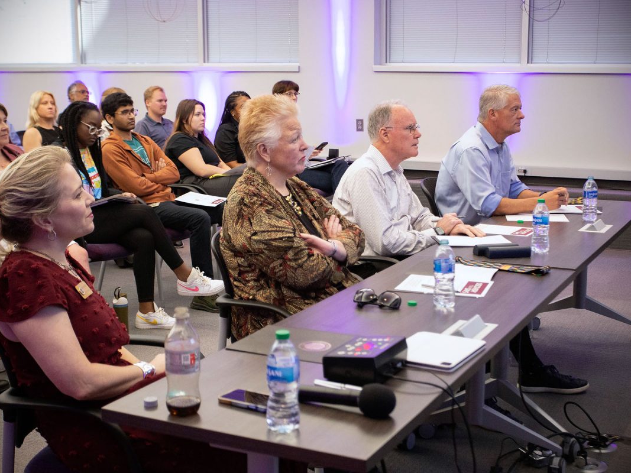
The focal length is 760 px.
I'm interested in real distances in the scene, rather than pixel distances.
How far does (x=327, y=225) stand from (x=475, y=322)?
1.03 metres

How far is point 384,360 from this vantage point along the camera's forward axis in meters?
1.66

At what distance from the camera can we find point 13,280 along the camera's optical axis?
1.76 metres

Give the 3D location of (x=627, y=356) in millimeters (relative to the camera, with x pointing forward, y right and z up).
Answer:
(3935, 1611, -622)

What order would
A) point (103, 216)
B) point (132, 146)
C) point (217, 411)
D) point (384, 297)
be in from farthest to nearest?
point (132, 146) → point (103, 216) → point (384, 297) → point (217, 411)

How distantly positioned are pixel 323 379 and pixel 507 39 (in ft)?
20.4

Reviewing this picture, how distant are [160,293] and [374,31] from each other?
3.89m

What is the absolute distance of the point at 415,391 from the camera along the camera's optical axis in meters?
1.63

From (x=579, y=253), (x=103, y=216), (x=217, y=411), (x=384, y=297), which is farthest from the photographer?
(x=103, y=216)

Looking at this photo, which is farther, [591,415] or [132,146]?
[132,146]

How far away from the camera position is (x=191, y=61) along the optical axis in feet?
28.2

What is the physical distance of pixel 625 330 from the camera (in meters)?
4.36

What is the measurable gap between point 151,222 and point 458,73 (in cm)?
394

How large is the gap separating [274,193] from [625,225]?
6.46 feet

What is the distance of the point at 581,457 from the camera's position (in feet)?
9.18

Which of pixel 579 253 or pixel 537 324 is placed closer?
pixel 579 253

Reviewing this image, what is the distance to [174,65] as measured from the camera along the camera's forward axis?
8.48m

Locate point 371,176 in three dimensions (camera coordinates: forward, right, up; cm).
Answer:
(341, 25, 27)

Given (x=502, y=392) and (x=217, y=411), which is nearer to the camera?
(x=217, y=411)

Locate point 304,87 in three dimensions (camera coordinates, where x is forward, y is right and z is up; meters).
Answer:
(7.92, -0.11, 1.57)

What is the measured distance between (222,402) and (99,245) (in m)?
2.88

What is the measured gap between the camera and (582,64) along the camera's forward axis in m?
6.91

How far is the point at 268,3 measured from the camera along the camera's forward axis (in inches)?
321
